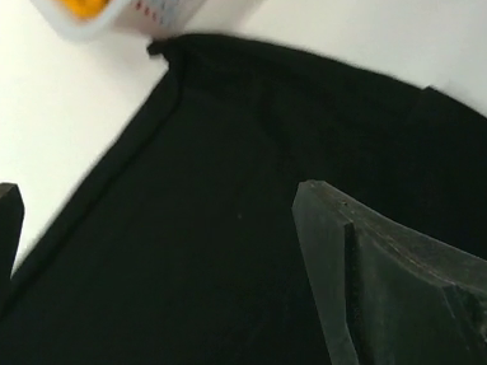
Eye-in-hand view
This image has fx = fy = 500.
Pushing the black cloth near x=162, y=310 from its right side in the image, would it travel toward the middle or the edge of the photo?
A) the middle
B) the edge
B
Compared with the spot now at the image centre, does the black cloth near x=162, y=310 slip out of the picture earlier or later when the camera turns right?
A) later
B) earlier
B
